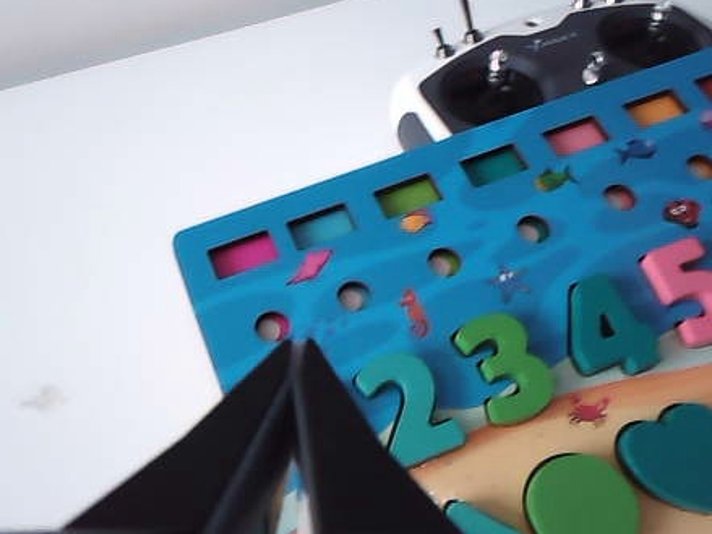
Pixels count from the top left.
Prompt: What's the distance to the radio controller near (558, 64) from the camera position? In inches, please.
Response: 15.9 inches

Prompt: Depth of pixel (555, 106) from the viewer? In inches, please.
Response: 14.1 inches

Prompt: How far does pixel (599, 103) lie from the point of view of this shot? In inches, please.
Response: 14.2 inches

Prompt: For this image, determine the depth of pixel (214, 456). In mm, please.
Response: 79 millimetres

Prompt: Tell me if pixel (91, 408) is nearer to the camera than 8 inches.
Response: no

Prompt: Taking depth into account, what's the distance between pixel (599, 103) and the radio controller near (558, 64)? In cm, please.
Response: 5.4 centimetres

